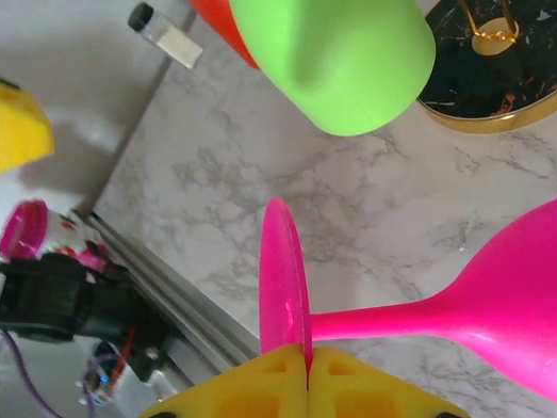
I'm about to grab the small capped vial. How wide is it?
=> 1.6 inches
